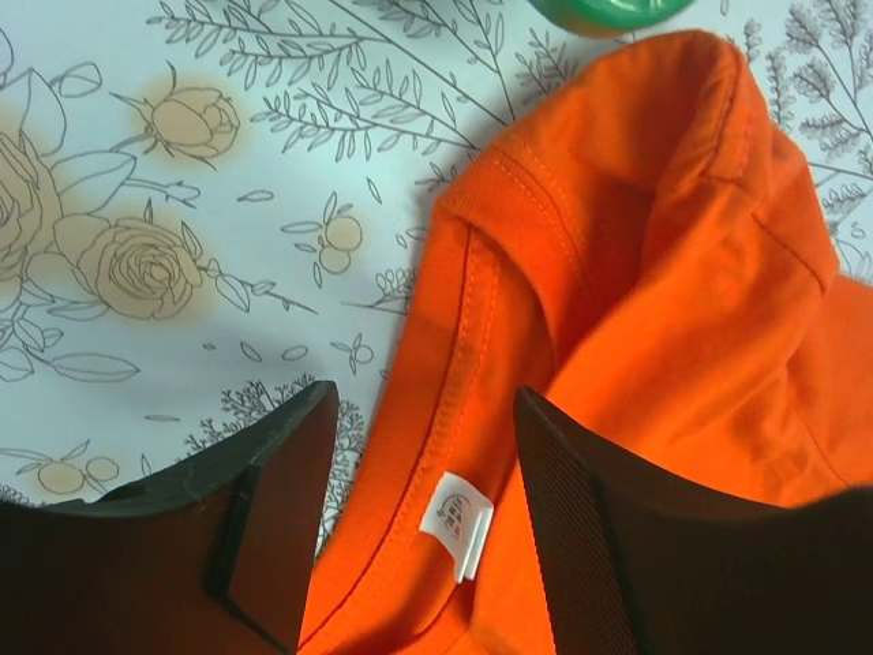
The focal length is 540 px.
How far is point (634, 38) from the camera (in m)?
0.14
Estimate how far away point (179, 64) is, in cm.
12.2
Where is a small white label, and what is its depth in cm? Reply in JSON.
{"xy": [459, 515], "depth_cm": 18.0}
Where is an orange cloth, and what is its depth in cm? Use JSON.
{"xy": [632, 262], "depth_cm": 15.8}
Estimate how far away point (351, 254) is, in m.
0.15
